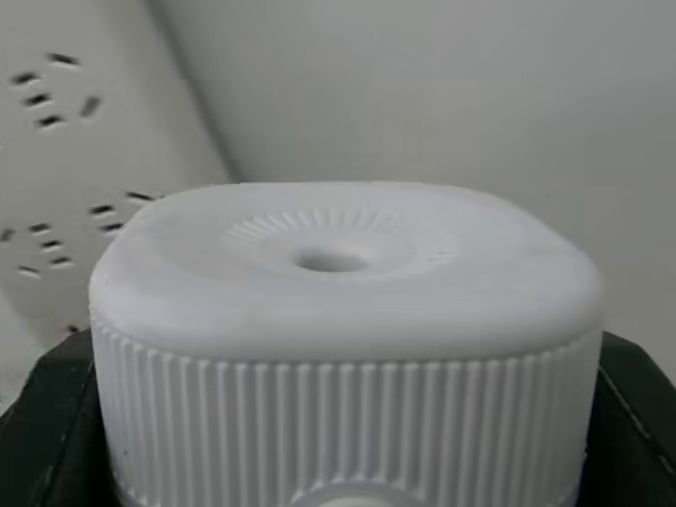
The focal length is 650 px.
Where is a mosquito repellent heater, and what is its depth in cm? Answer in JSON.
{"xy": [345, 368], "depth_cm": 5.7}
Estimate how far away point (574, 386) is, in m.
0.06
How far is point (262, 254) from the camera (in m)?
0.07
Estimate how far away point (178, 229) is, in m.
0.08
